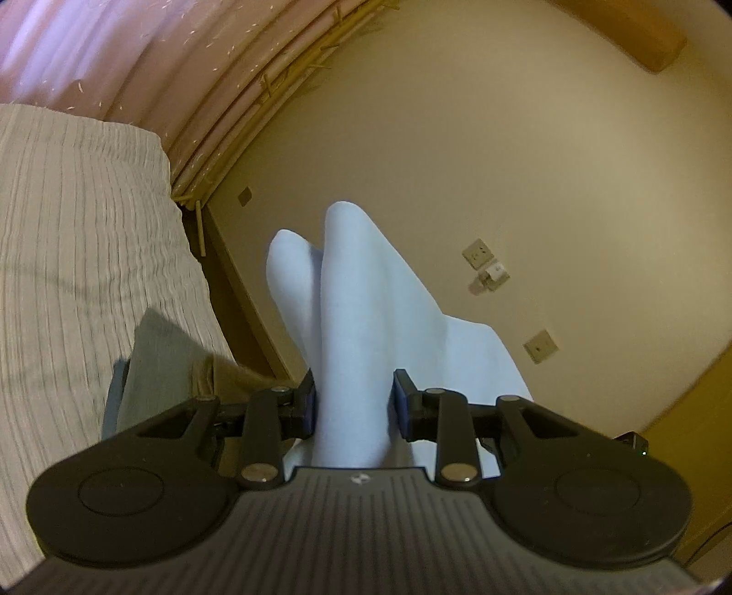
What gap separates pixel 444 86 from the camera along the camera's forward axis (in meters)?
1.152

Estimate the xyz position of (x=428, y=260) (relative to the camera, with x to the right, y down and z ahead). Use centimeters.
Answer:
(25.7, -12.6, 124.7)

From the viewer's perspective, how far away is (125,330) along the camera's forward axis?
44.9cm

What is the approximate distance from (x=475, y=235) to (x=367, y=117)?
0.677 meters

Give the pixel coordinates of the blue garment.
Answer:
(357,293)

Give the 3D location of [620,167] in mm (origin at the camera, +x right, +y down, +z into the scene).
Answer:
(930, -452, 886)

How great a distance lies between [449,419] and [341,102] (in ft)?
5.125

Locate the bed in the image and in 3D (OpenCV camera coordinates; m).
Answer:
(83,256), at (-0.472, -0.063, 0.436)

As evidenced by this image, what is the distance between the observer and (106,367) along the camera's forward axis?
394 mm

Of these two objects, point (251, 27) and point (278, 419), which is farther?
point (251, 27)

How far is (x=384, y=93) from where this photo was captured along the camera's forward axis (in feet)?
4.151

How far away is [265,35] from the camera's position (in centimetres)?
94.7

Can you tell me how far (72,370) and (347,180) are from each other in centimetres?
124.1

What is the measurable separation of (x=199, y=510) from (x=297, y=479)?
0.83 inches

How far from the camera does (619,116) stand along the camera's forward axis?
0.858 meters

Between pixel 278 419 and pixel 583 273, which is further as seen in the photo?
pixel 583 273

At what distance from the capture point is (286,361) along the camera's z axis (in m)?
1.611

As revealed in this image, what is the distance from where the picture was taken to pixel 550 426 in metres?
0.075

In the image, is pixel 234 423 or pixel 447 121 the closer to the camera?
pixel 234 423
